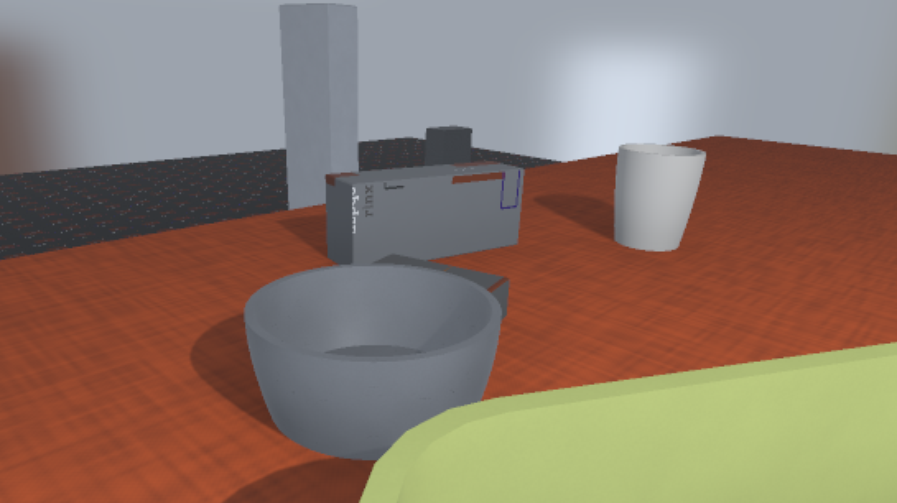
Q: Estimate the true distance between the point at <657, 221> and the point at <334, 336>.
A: Around 264 mm
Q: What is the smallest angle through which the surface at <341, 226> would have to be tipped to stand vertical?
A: Around 0 degrees
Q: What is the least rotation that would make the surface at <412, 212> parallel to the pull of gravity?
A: Around 0 degrees
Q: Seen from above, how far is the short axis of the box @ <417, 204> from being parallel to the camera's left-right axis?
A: Around 53 degrees
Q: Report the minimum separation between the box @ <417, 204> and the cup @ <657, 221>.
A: Around 71 mm
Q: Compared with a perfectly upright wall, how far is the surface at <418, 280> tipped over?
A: Around 3 degrees
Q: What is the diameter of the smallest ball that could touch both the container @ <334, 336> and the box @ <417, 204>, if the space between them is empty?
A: Around 97 mm
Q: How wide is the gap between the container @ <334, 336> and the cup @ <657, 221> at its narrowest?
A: Around 222 mm
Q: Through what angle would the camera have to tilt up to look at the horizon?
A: Around 17 degrees
